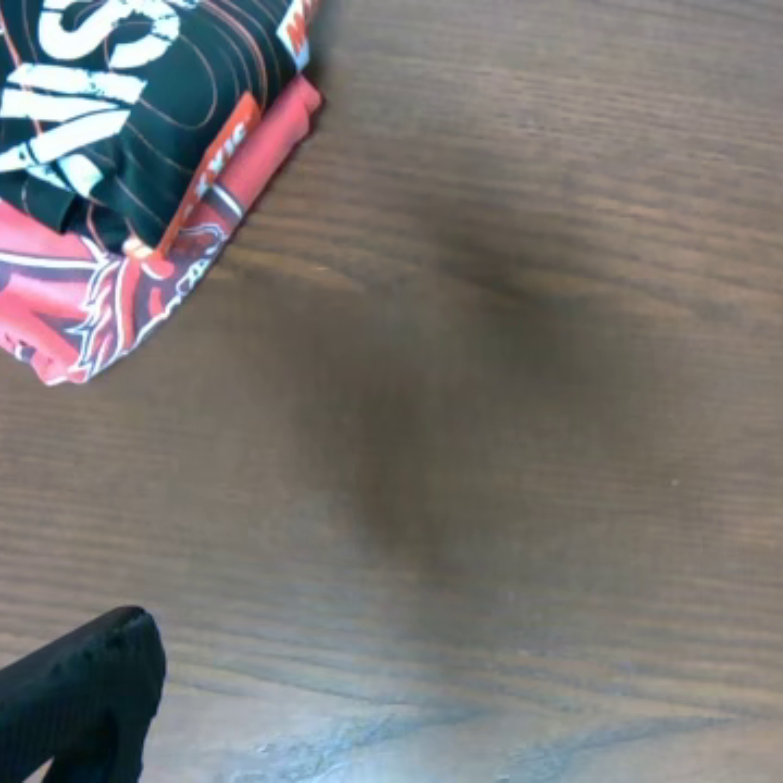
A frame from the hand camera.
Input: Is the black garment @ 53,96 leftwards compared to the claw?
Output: yes
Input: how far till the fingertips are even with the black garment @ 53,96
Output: Approximately 0.213 m.
